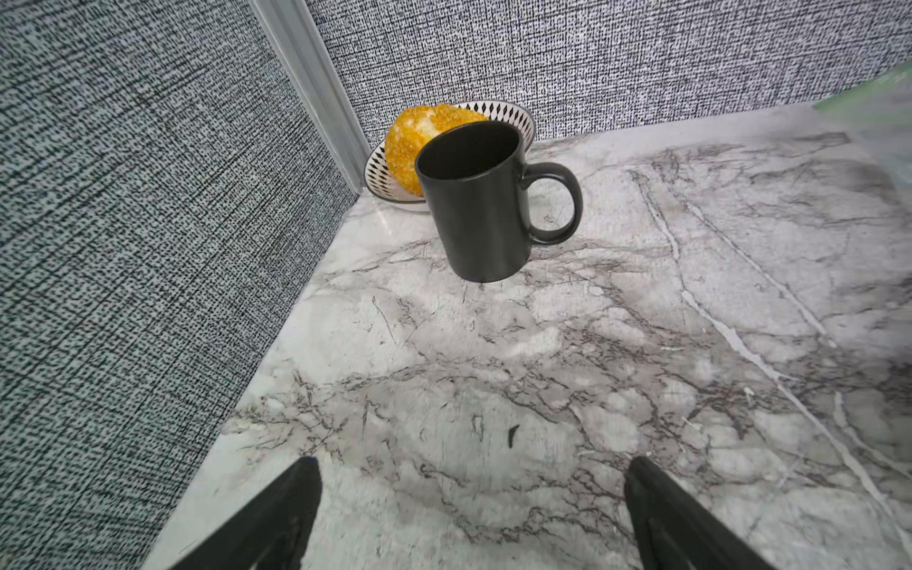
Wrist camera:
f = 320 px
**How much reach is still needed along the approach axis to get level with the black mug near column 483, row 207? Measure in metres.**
Around 0.166m

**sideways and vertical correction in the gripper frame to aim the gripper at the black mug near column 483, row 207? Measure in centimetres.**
Right by 1.2cm, up by 3.5cm

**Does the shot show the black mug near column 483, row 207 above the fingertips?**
Yes

